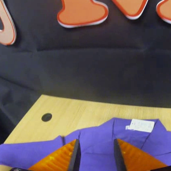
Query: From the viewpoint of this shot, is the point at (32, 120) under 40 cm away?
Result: No.
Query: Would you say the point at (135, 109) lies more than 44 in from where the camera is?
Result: No.
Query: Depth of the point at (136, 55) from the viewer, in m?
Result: 0.280 m.
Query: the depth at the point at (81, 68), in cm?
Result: 39.1 cm.
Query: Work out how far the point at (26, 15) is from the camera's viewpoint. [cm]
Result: 28.1 cm.
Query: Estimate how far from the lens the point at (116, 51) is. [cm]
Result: 29.4 cm.
